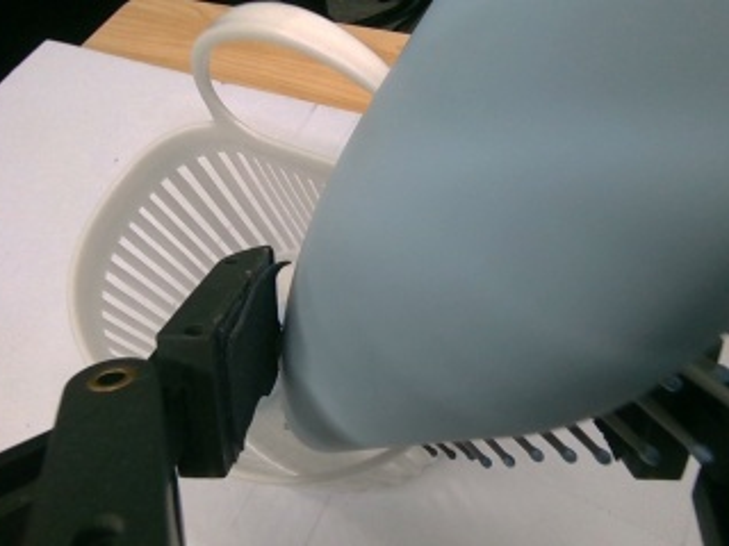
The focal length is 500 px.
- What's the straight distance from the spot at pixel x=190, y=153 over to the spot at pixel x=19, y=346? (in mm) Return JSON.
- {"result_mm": 166}
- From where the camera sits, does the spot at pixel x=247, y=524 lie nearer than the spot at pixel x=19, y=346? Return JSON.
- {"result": true}
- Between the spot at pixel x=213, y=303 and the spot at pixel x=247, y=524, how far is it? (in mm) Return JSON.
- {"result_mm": 152}
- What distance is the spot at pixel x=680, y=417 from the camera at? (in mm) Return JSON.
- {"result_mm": 72}
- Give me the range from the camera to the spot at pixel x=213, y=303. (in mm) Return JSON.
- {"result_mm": 83}
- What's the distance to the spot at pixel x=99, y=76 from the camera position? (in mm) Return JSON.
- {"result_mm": 377}
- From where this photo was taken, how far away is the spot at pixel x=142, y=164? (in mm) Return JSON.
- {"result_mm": 181}
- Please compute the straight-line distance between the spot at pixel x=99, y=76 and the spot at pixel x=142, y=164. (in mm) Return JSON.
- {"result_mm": 255}
